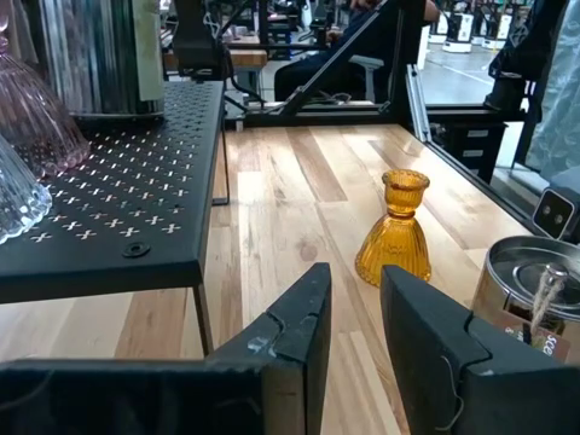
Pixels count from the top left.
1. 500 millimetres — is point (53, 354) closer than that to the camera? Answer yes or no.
Yes.
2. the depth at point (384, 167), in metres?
0.568 metres.
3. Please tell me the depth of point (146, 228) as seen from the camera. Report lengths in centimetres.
16.5 centimetres.
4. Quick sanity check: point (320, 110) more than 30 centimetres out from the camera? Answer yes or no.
Yes.
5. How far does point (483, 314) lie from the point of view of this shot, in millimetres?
217 millimetres.
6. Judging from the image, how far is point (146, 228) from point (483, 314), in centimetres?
18.6 centimetres.
